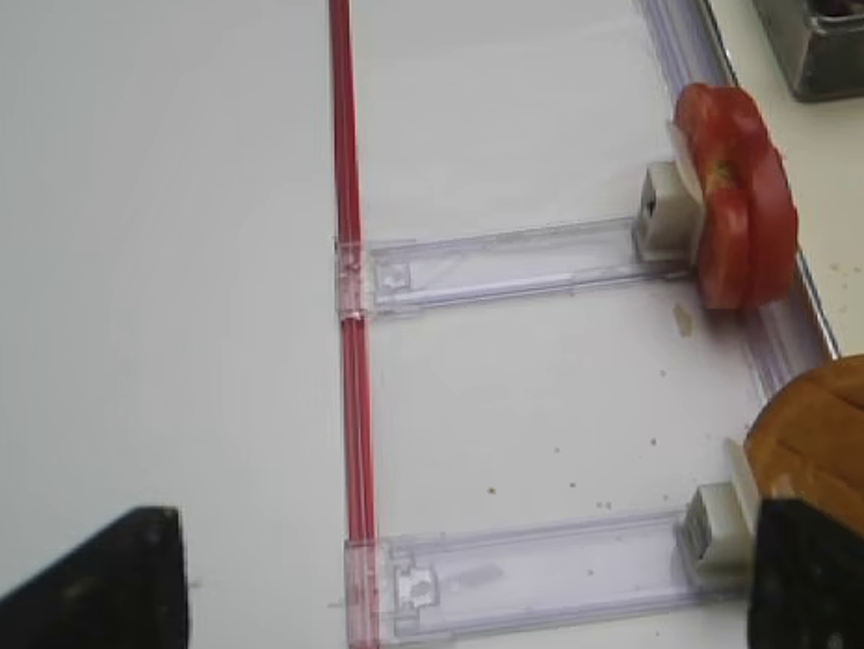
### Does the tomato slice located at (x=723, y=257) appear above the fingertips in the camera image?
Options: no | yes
yes

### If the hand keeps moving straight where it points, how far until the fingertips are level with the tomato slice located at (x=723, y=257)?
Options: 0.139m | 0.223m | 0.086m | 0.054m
0.223m

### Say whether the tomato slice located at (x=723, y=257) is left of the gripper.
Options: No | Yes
No

